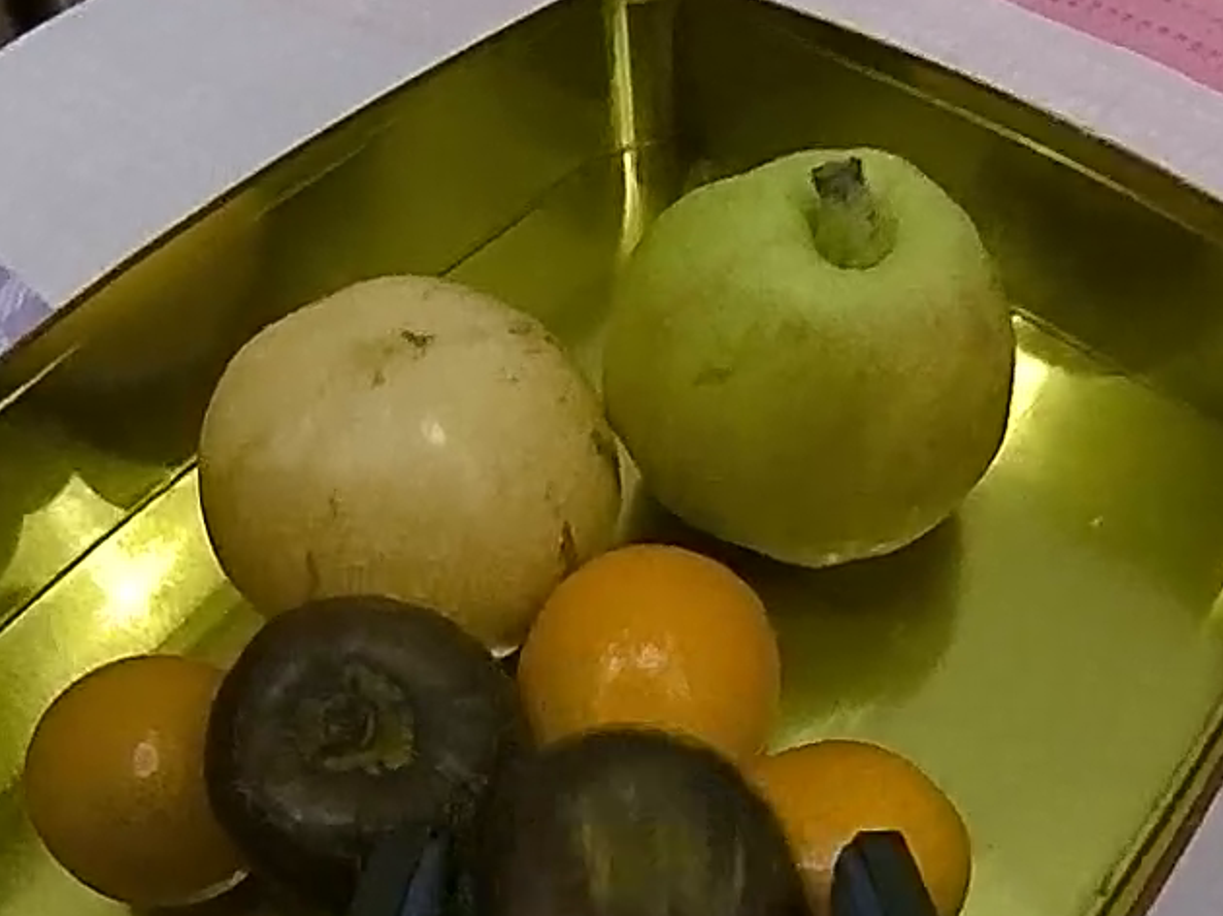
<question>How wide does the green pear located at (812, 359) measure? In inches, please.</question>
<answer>2.3 in or so.</answer>
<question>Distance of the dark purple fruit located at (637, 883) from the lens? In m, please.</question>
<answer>0.108 m or so.</answer>
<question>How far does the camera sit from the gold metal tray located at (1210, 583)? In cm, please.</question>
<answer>I'd say 19.0 cm.</answer>
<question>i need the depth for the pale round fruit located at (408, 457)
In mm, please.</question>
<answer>Close to 158 mm.</answer>
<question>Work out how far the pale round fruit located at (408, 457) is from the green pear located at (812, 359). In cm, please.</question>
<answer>Roughly 5.5 cm in a straight line.</answer>
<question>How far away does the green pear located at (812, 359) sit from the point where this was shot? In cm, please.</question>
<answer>The green pear located at (812, 359) sits about 15.4 cm away.</answer>
